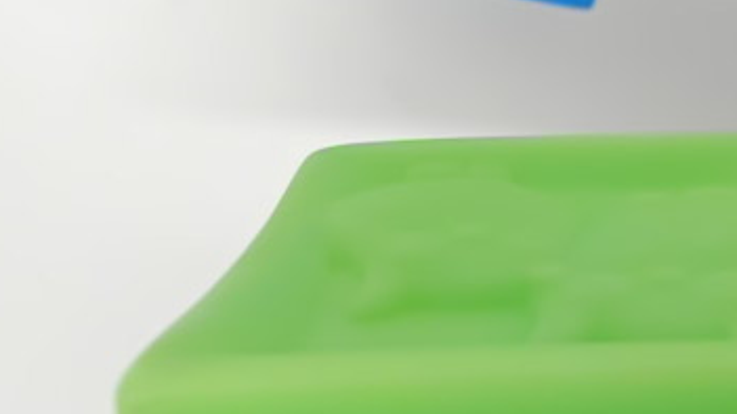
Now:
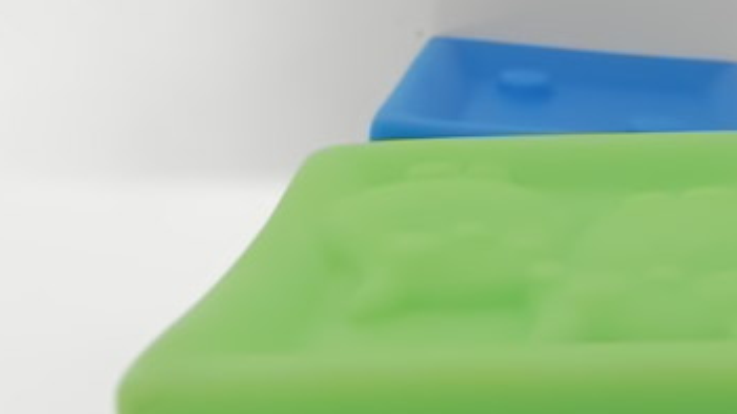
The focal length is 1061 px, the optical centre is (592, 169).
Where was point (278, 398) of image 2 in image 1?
moved
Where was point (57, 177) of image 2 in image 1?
out of view
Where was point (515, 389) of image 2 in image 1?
moved
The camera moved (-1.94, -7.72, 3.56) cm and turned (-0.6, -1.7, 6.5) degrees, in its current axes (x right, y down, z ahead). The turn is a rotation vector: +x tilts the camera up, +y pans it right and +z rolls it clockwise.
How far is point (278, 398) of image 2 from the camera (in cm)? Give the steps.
In image 1: it moved, so can't triangulate
Estimated depth ≈ 7.3 cm
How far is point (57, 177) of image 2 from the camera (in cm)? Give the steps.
In image 1: out of view, so can't triangulate
Estimated depth ≈ 18.2 cm
